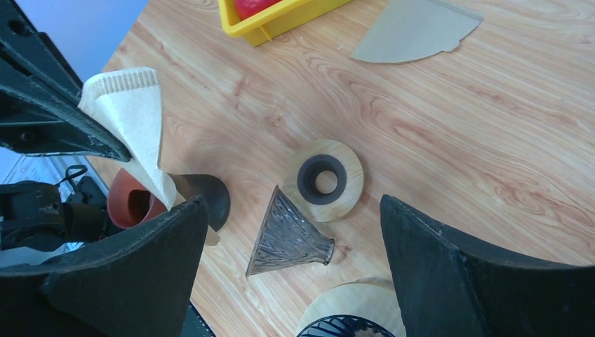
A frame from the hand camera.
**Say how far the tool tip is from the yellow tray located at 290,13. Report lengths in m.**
0.347

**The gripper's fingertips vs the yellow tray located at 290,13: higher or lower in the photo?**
lower

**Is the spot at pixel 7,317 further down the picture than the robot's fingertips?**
yes

